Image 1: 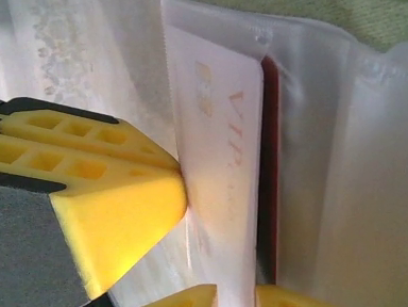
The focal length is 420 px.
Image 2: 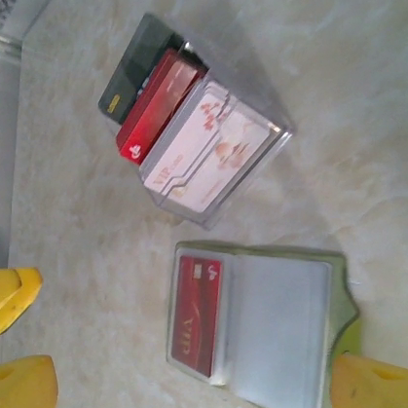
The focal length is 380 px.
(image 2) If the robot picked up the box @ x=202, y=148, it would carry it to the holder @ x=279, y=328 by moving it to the right in the frame.
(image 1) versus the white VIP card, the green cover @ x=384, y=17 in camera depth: closer
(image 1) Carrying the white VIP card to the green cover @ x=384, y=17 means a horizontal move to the right in the frame.
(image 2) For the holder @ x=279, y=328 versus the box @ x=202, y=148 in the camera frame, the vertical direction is down.
